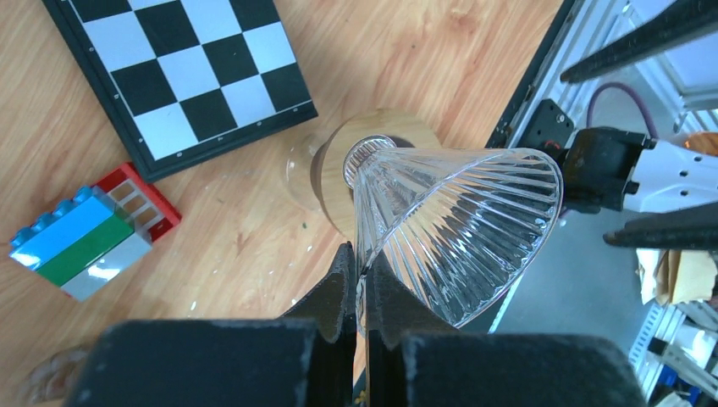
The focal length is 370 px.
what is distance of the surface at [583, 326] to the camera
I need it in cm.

I'd say 59.7cm.

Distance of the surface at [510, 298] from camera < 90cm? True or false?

True

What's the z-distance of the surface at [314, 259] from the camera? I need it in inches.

Close to 15.7in.

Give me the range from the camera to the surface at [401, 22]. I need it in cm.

Estimated at 40.5cm.

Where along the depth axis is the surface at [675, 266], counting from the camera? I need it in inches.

Roughly 24.5in.

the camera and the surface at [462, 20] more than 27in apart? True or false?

False

